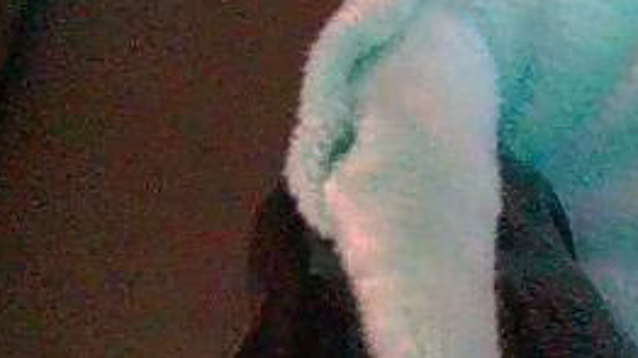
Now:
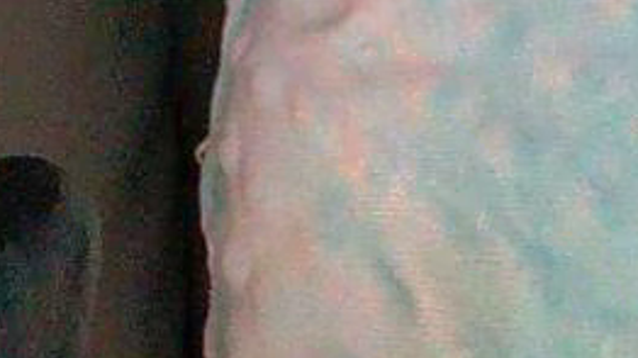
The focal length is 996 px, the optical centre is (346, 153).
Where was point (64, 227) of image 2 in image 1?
on the gripper
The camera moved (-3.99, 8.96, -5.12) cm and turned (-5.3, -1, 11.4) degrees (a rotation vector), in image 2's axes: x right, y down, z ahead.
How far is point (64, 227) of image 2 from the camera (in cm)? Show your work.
Same point in image 1: it moves with the camera, so can't triangulate
Depth by eye ≈ 9.5 cm
